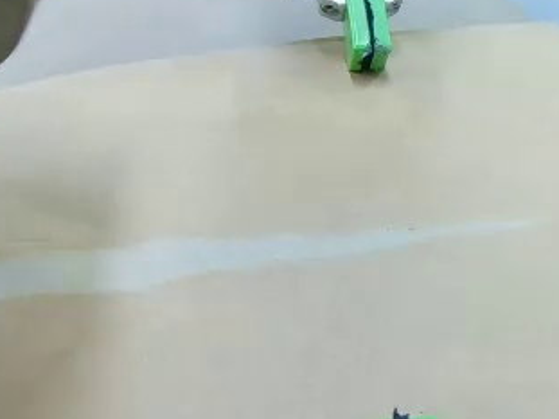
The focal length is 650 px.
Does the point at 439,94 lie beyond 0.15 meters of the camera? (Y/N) Y
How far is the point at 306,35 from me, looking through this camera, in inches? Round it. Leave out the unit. 21
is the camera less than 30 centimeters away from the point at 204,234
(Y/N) Y
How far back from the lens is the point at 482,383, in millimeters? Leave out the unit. 168
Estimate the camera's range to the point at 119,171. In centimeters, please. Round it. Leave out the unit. 25
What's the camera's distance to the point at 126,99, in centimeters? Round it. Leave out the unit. 29
